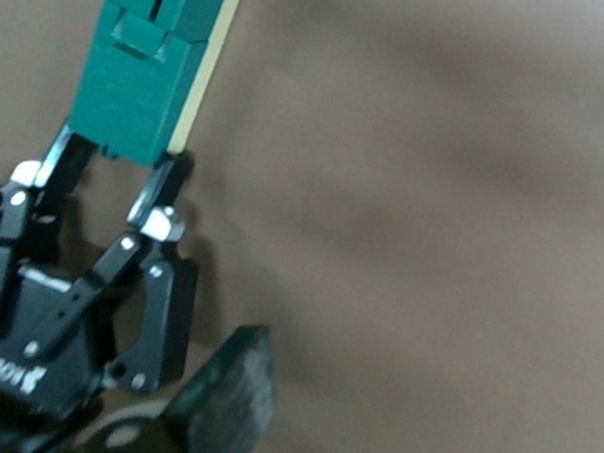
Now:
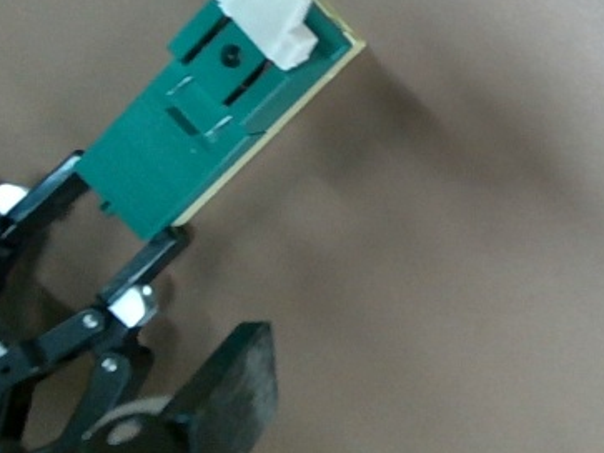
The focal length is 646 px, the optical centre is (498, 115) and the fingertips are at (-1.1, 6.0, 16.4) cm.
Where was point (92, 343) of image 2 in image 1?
[137, 261]
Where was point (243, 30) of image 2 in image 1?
out of view
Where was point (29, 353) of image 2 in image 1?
[90, 281]
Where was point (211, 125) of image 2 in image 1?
[157, 47]
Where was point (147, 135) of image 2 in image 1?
[112, 76]
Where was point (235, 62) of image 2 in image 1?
out of view
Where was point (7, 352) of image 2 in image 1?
[72, 285]
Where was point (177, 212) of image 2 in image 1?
[164, 135]
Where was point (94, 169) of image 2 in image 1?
[85, 123]
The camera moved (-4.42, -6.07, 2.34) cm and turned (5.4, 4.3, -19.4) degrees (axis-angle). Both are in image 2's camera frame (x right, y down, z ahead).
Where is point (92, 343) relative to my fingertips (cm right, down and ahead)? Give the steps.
Match in image 1: (137, 261)
Lens distortion: small
With the camera's turn undone = (137, 261) rotated by (-5.4, -4.3, 19.4) degrees = (23, 187)
Disparity in y = 187 - 343 = -156 px
Pixels from centre = 187 - 115 = 72 px
Depth = (focal length * move down - pixels from centre * move ahead) / disparity = (646 * (-6.07) - 72 * 2.34) / (-156) = (-3921.22 - 168.48) / (-156) = -4089.7 / (-156) = 26.2 cm
Right of the camera ≈ -16.7 cm
Down from the camera ≈ 9.4 cm
Offset = (right, down, depth) - fingertips = (-16.7, 9.4, 26.2) - (-1.1, 6.0, 16.4) = (-15.6, 3.4, 9.8) cm
Between the fingers? no
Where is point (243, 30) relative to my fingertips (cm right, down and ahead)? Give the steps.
Match in image 1: out of view, so can't triangulate
Estimated depth ≈ 23.0 cm
Right of the camera = (x - centre x) * depth / focal length = (243 - 498) * 23.0 / 646 = -9.1 cm
Down from the camera = (y - centre y) * depth / focal length = (30 - 115) * 23.0 / 646 = -3.0 cm
Offset = (right, down, depth) - fingertips = (-9.1, -3.0, 23.0) - (-1.1, 6.0, 16.4) = (-8.0, -9.0, 6.6) cm
Between the fingers? no
